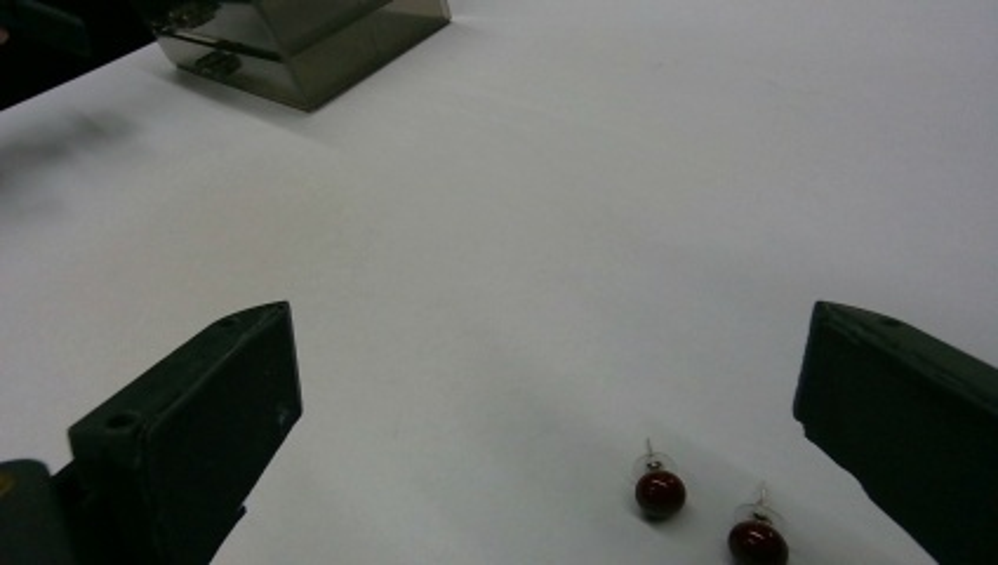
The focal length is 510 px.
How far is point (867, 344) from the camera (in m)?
0.072
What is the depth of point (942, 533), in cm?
6.5
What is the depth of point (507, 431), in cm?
14.6
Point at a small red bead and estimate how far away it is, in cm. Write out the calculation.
Position in the image: (660, 490)
Edges: (636, 495), (686, 495)
Span in the image = 686 - 636 = 50 px
Real span ~ 1.1 cm
Distance = focal length * real span / span in the image = 510 * 1.1 / 50 = 11.2 cm
